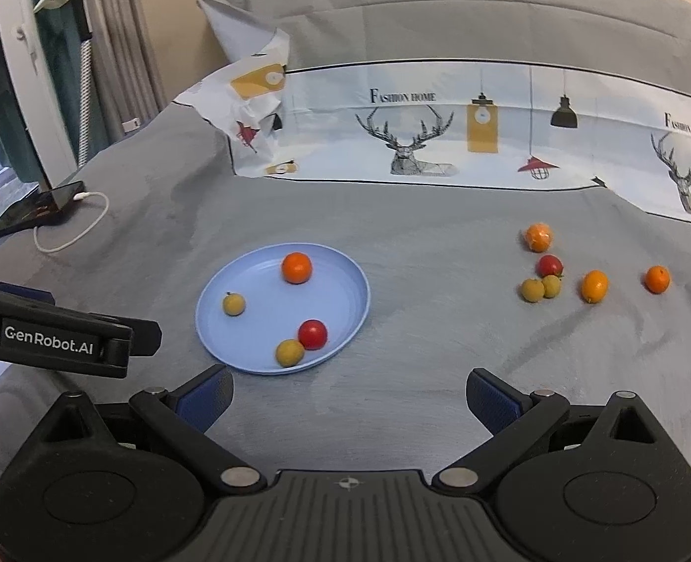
Depth estimate for the grey bed cover at x=428, y=228, please. In metres, please. Roughly 0.513 m from the viewpoint.
Range to the orange fruit at x=297, y=267 in metres? The camera is 0.441 m from the orange fruit at x=297, y=267.
Is it pixel x=589, y=180 or the blue plate at x=354, y=307 that's farther from the camera? The more distant is pixel x=589, y=180.
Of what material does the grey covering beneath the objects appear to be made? The grey covering appears to be made of fabric.
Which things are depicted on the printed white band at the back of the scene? Antlered deer heads, hanging lamps and lettering
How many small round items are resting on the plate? There are four small round items on the plate.
